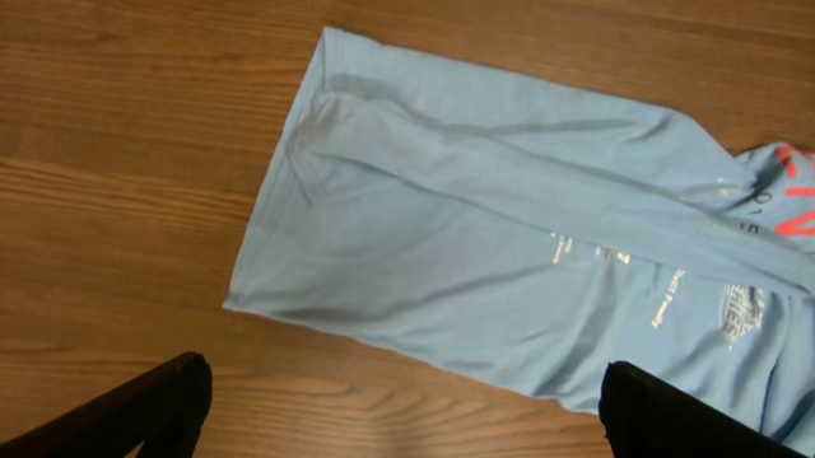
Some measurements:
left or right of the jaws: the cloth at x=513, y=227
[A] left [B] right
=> B
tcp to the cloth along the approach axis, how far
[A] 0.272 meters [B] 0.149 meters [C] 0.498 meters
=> A
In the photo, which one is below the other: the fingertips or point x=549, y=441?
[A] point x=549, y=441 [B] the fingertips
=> A
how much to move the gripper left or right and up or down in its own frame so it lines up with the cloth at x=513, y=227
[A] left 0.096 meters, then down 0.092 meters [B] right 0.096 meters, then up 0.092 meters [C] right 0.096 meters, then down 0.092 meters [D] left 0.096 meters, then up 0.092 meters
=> C
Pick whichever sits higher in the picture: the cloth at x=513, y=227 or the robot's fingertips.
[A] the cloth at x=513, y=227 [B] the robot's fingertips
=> A
